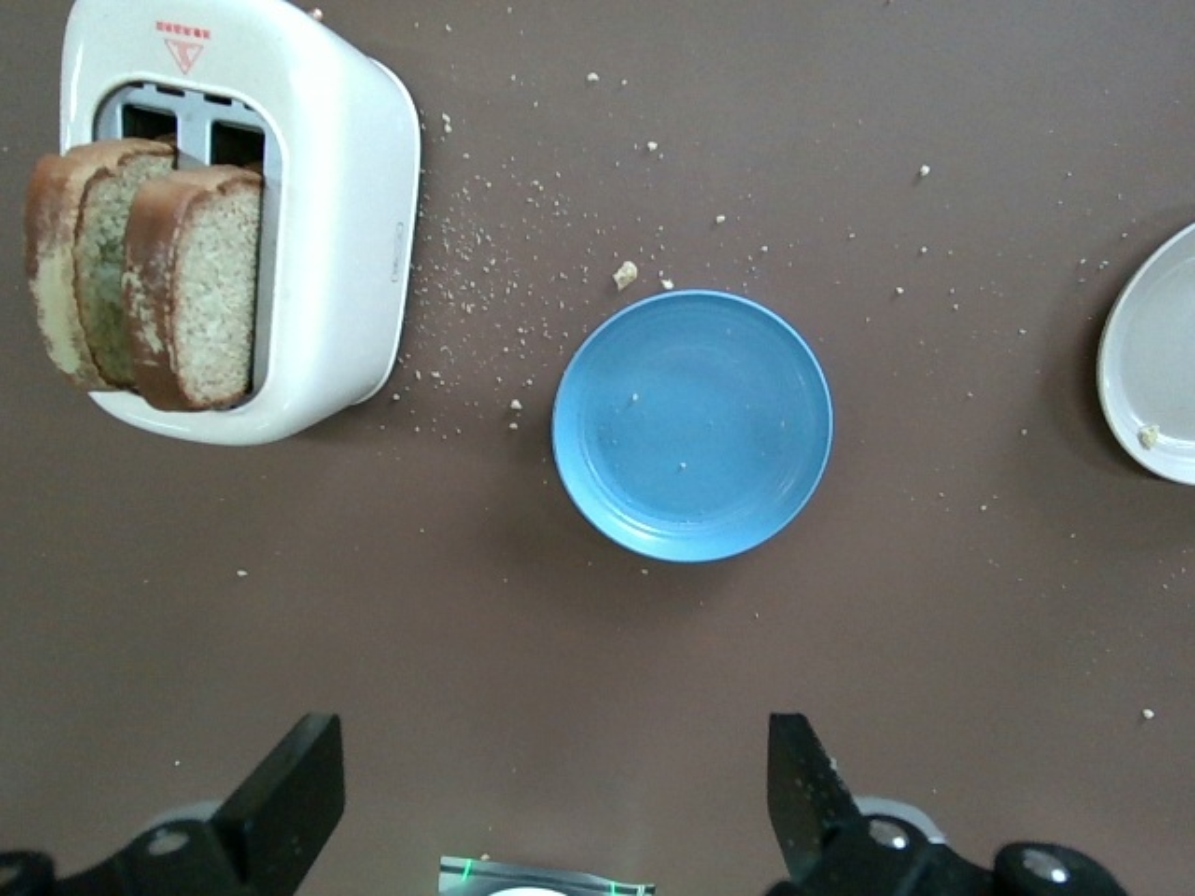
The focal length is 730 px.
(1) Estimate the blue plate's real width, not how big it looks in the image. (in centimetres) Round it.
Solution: 20
